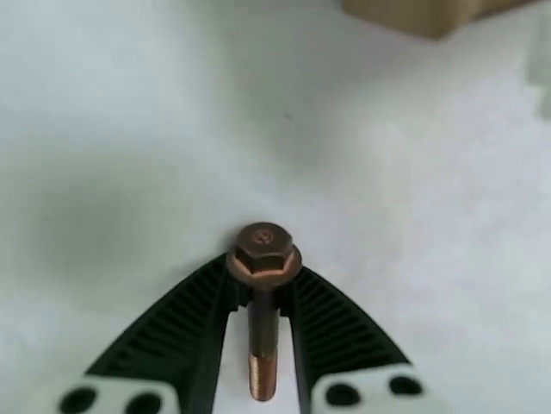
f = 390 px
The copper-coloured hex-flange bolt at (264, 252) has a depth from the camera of one hundred fourteen millimetres.
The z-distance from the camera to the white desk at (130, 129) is one hundred seven millimetres.
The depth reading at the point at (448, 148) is one hundred eleven millimetres.
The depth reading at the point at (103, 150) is one hundred ten millimetres.
